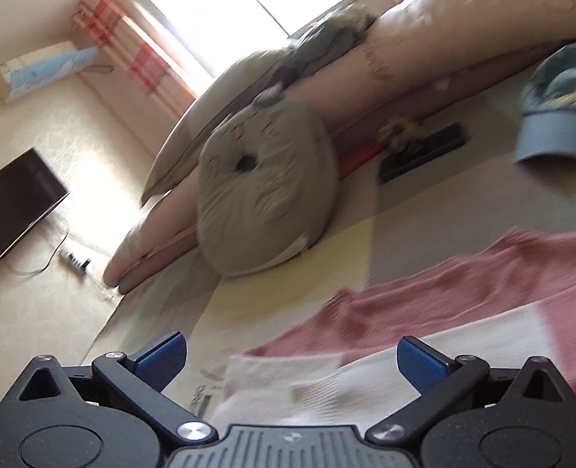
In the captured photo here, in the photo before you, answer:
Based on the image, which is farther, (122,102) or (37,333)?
(122,102)

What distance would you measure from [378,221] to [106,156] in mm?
2379

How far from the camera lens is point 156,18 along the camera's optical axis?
84.98 inches

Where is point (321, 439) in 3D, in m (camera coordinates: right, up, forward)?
(0.006, -0.038, 0.052)

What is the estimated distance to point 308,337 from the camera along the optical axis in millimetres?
333

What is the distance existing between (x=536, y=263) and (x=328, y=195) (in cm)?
33.7

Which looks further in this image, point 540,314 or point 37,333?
point 37,333

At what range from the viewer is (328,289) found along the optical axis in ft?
1.27

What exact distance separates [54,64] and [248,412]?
2.64 m

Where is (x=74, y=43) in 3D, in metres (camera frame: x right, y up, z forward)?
(-1.889, 1.742, 2.107)

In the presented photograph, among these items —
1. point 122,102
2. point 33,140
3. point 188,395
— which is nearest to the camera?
point 188,395

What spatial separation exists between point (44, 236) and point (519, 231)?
2.15 m

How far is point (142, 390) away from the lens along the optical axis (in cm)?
6.7

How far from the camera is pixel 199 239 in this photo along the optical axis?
0.64 m

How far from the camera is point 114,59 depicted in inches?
89.10

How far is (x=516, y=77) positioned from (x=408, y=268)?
1.517ft

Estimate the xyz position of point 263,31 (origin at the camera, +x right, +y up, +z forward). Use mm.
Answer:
(-189, 1533, 2149)

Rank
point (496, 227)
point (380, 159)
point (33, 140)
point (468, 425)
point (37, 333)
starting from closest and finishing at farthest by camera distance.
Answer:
point (468, 425) < point (496, 227) < point (380, 159) < point (37, 333) < point (33, 140)

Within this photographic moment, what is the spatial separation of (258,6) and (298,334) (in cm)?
247.9

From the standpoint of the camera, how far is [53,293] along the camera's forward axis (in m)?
1.52

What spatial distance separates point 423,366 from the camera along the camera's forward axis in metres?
0.10

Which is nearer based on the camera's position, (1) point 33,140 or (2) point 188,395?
(2) point 188,395

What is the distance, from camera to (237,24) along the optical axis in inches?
84.56
